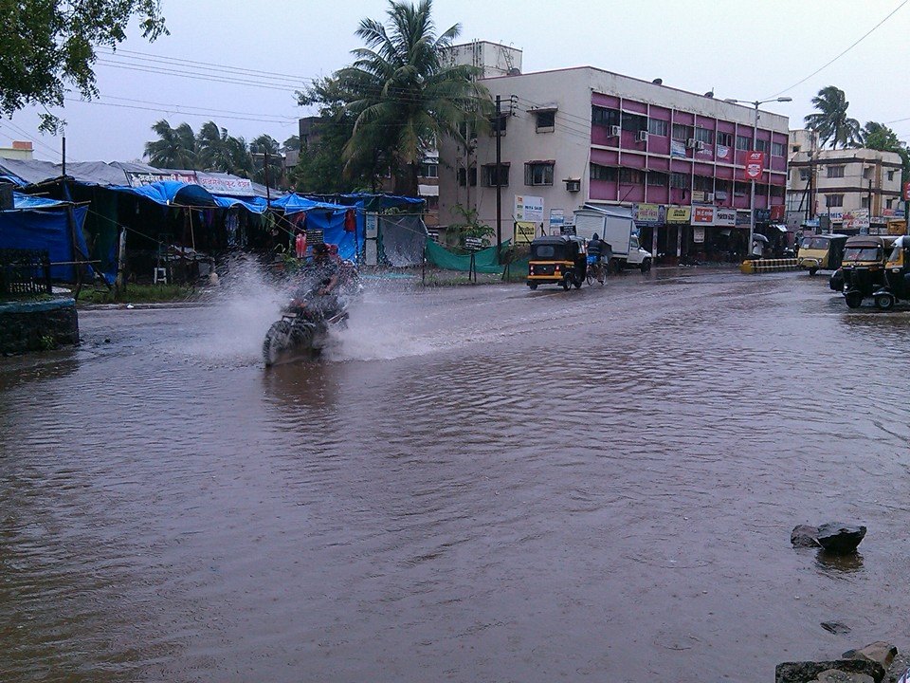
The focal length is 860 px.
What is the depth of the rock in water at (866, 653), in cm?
391.4
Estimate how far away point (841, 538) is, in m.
5.367
